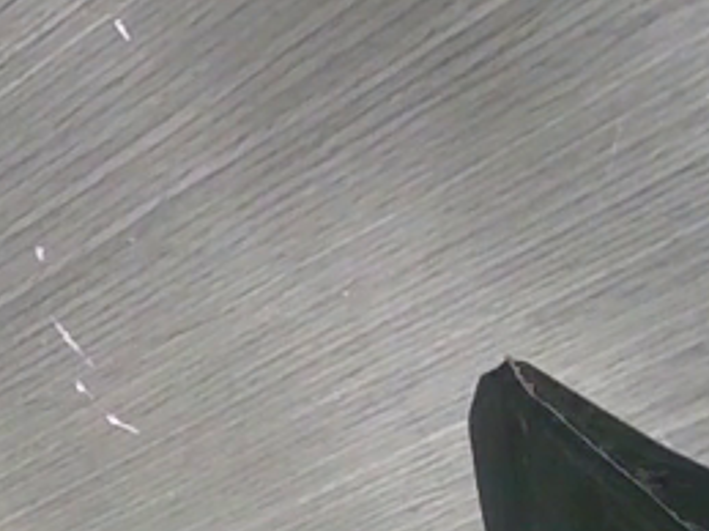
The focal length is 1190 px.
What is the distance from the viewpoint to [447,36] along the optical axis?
272mm

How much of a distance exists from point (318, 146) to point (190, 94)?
3.4 centimetres

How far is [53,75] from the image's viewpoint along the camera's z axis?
291 mm

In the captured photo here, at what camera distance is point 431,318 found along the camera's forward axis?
0.289 m

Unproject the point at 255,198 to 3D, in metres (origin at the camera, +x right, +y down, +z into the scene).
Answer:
(-0.025, -0.016, 0.290)

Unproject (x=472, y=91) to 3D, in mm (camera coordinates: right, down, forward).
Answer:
(26, -40, 274)

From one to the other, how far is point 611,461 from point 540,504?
17 mm

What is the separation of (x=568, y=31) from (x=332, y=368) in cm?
9.8

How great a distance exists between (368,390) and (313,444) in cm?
2.1

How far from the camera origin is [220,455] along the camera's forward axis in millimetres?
309

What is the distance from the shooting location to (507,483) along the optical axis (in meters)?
0.134

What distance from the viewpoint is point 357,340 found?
29.4 cm

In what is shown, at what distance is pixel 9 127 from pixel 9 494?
0.342ft

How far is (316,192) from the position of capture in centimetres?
28.7

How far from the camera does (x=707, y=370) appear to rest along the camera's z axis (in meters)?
0.281

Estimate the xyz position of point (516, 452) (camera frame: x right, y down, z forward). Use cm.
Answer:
(1.7, 2.0, 13.1)

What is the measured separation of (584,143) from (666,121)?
1.8 centimetres

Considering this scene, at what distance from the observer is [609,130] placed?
271 mm
